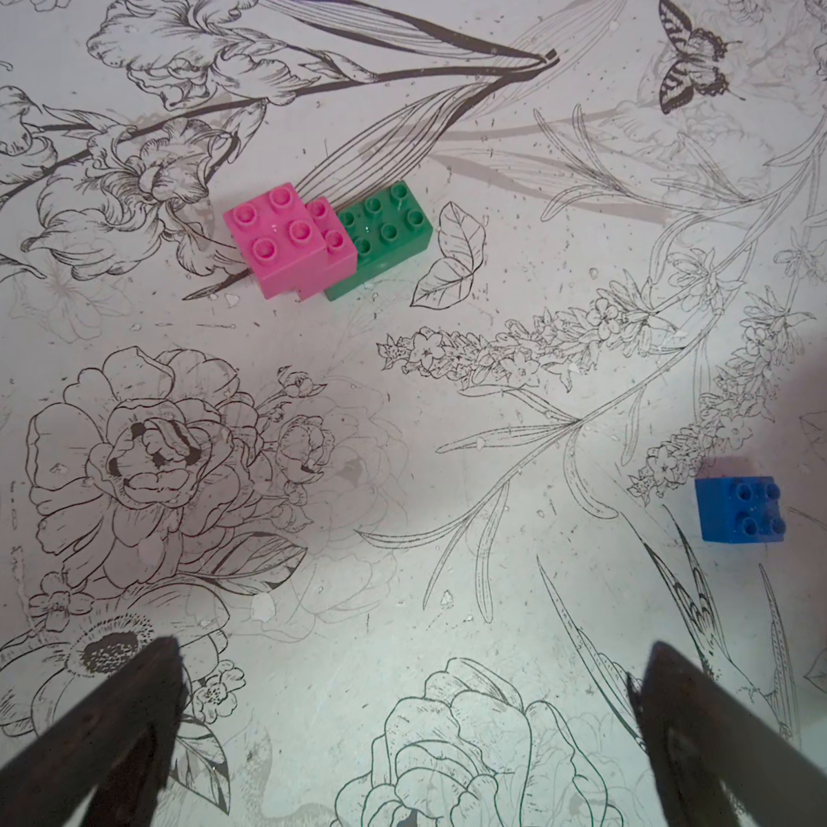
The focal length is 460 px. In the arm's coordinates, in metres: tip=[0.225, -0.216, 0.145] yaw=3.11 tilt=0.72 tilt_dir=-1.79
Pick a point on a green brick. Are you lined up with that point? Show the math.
Green brick: pixel (393, 226)
Where the gripper would land if lowered straight down: (368, 585)
Error right in the image: about 0.007 m
Error up in the image: about 0.164 m
Image right, in the arm's axes = (cos(yaw), sin(yaw)) = (cos(3.11), sin(3.11)) = (-1.000, 0.032)
Image up, in the arm's axes = (-sin(yaw), cos(yaw)) = (-0.032, -1.000)
Move = error right * image right + error up * image up = 0.007 * (-1.000, 0.032) + 0.164 * (-0.032, -1.000) = (-0.012, -0.164) m
New position = tip + move = (0.225, -0.216) + (-0.012, -0.164) = (0.213, -0.380) m
Length of the move = sqrt((-0.012)^2 + (-0.164)^2) = 0.164 m
Lined up (within 0.02 m)? 0.164 >= 0.02, so no
